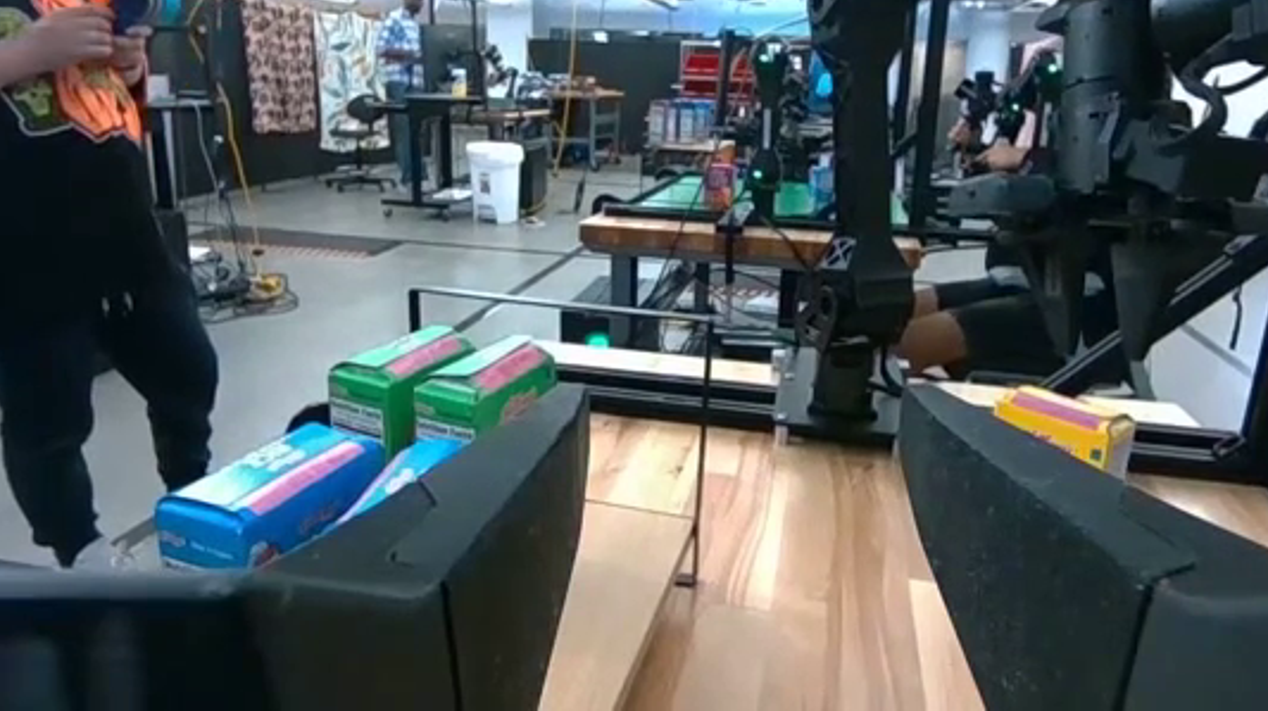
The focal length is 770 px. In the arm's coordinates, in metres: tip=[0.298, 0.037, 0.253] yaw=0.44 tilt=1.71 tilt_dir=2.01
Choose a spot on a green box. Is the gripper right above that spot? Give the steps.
Green box: pixel (493, 381)
Where the gripper would land: below the image
Offset right in the image: about -0.103 m
Offset up in the image: about 0.261 m
Image right, in the arm's axes = (cos(yaw), sin(yaw)) = (cos(0.44), sin(0.44)) = (0.905, 0.426)
Image up, in the arm's axes = (-sin(yaw), cos(yaw)) = (-0.426, 0.905)
Move = offset right * image right + offset up * image up = -0.103 * (0.905, 0.426) + 0.261 * (-0.426, 0.905) = (-0.204, 0.192) m
Goal = tip + move = (0.298, 0.037) + (-0.204, 0.192) = (0.094, 0.229) m
Distance to move = sqrt((-0.204)^2 + 0.192^2) = 0.280 m
Lined up (within 0.02 m)? 0.280 >= 0.02, so no
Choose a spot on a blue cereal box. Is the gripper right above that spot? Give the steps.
Blue cereal box: pixel (260, 507)
Where the gripper would land: below the image
Offset right in the image: about -0.153 m
Offset up in the image: about 0.137 m
Image right, in the arm's axes = (cos(yaw), sin(yaw)) = (cos(0.44), sin(0.44)) = (0.905, 0.426)
Image up, in the arm's axes = (-sin(yaw), cos(yaw)) = (-0.426, 0.905)
Move = offset right * image right + offset up * image up = -0.153 * (0.905, 0.426) + 0.137 * (-0.426, 0.905) = (-0.197, 0.059) m
Goal = tip + move = (0.298, 0.037) + (-0.197, 0.059) = (0.101, 0.096) m
Distance to move = sqrt((-0.197)^2 + 0.059^2) = 0.206 m
Lined up (within 0.02 m)? 0.206 >= 0.02, so no
